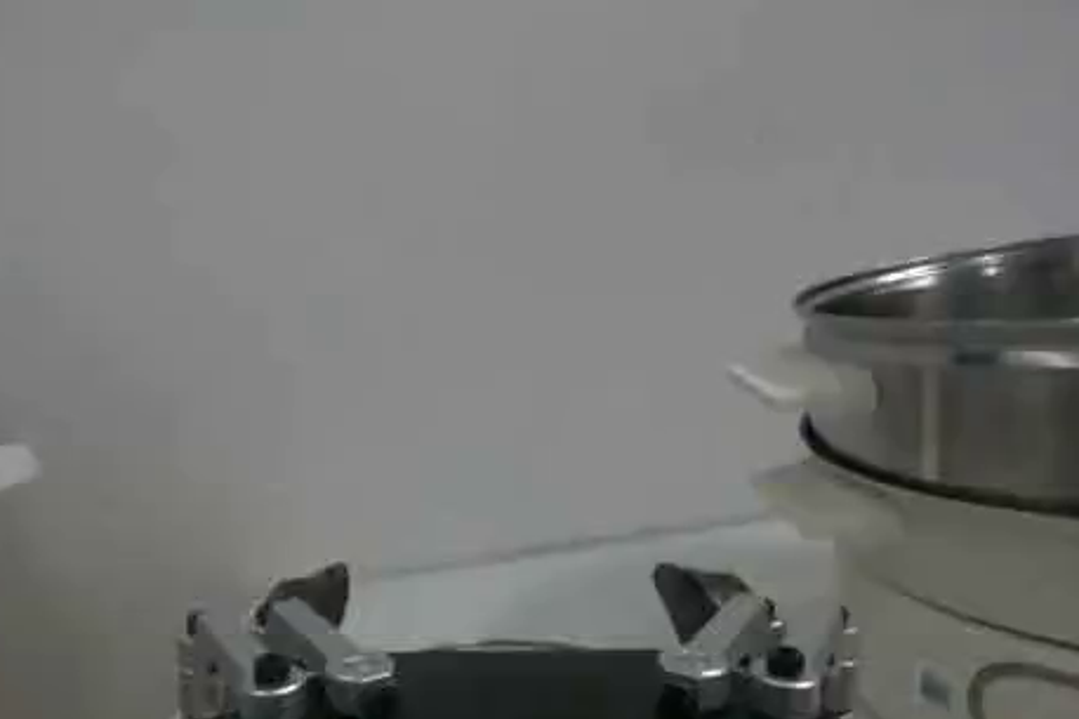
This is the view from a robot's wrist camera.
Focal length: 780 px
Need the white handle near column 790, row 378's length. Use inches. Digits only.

2.6

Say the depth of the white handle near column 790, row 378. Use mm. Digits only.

364

